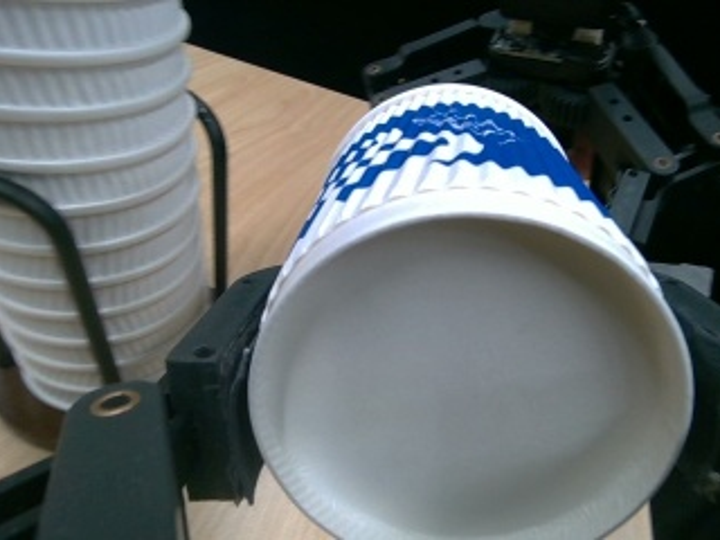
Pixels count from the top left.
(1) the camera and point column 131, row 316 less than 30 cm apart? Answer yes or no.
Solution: Yes.
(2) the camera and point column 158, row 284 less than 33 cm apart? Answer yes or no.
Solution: Yes.
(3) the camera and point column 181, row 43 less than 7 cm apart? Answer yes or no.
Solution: No.
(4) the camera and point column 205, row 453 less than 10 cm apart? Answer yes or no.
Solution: Yes.
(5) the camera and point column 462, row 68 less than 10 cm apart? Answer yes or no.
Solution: No.
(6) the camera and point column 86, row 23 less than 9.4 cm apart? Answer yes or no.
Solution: No.
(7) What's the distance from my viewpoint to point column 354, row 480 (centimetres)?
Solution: The range from the camera to point column 354, row 480 is 7.5 cm.
